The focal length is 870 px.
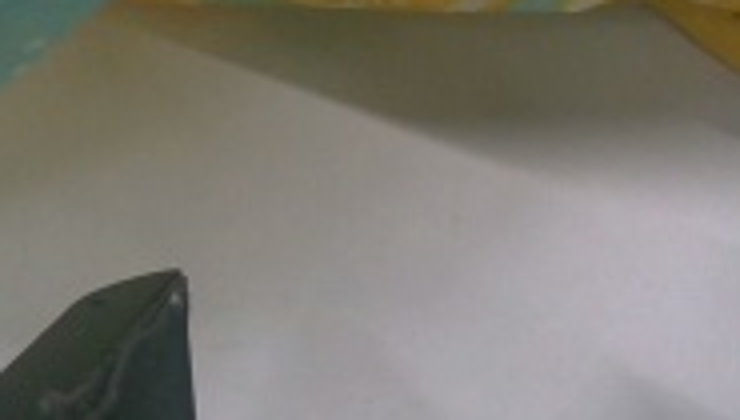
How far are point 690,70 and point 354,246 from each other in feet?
0.223

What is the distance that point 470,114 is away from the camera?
14.5cm

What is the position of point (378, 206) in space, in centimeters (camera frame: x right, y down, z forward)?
(0.1, 0.0, 13.7)

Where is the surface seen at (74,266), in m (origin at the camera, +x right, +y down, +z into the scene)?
(-0.043, 0.008, 0.131)

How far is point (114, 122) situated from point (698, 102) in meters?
0.097

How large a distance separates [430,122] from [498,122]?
11 mm

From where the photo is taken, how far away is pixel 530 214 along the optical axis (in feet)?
0.445

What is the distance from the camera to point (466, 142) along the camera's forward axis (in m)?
0.143

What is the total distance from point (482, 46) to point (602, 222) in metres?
0.039

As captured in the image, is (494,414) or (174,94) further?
(174,94)

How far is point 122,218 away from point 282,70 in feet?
0.120

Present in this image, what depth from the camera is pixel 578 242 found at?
13.3cm

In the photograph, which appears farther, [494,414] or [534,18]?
[534,18]

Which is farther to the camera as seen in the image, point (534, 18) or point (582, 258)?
point (534, 18)

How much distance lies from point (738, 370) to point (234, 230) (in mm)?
78

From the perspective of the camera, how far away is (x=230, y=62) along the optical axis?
15.0 cm

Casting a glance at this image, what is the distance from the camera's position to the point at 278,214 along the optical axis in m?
0.136

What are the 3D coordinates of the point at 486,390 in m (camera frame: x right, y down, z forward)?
(0.017, 0.026, 0.121)

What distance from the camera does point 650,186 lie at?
0.139 m

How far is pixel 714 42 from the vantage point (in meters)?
0.150

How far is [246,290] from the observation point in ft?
0.425
